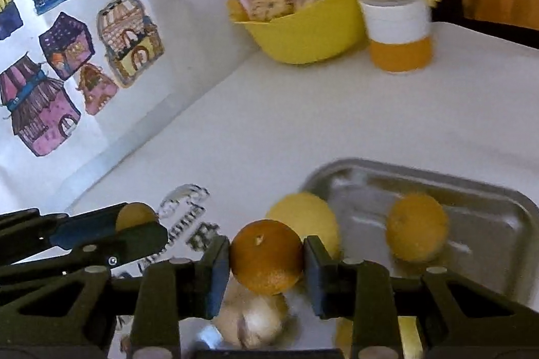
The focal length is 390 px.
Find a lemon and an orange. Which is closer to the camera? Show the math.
Lemon: at (309, 215), depth ≈ 25.8 cm
Orange: at (265, 256), depth ≈ 13.2 cm
Depths: 13.2 < 25.8
Answer: orange
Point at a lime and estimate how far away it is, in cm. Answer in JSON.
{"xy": [135, 215], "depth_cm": 21.1}
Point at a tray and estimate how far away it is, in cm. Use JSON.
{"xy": [492, 205], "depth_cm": 25.3}
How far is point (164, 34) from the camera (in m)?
0.473
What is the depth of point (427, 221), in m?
0.234
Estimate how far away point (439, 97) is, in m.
0.385
